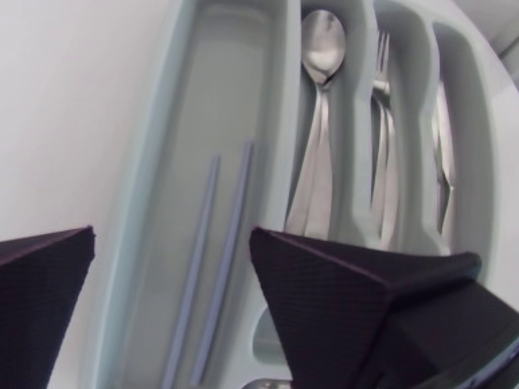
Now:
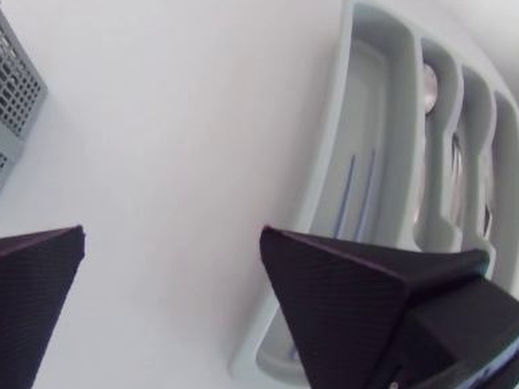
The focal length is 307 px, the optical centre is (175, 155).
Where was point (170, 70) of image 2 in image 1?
[12, 106]
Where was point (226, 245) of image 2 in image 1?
hidden
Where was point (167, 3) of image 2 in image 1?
[15, 30]
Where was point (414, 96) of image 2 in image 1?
[285, 56]
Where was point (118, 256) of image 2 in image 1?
out of view
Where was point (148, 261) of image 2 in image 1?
hidden
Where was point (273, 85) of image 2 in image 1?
[112, 93]
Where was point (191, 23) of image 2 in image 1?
[34, 46]
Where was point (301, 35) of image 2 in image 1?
[152, 20]
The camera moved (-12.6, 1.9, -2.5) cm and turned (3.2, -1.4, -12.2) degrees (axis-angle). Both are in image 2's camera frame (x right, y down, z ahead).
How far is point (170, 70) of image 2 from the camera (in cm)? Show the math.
Same point in image 1: (12, 106)
Lens distortion: too large to triangulate
Depth by eye ≈ 28.0 cm
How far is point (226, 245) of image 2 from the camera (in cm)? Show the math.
Same point in image 1: hidden, so can't triangulate
Depth by eye ≈ 22.0 cm
